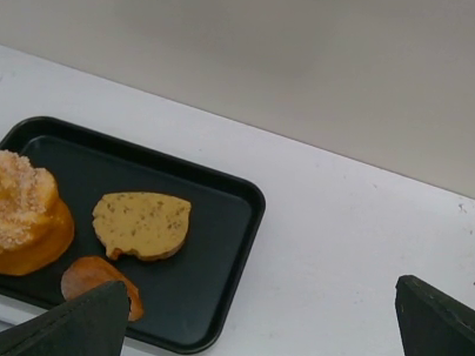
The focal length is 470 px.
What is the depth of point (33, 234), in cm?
46.7
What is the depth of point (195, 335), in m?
0.511
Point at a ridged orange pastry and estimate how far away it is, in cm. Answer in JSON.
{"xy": [1, 207], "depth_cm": 48.1}
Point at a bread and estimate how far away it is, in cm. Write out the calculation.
Location: (142, 224)
Endpoints: (94, 226), (188, 226)
Span in the image = 188 − 94 = 94 px
Real span ≈ 10.7 cm
Depth = focal length × real span ÷ span in the image = 470 × 10.7 ÷ 94 = 53.5 cm
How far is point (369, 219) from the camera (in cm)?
63.3
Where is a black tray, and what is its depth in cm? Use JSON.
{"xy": [187, 289], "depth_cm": 53.8}
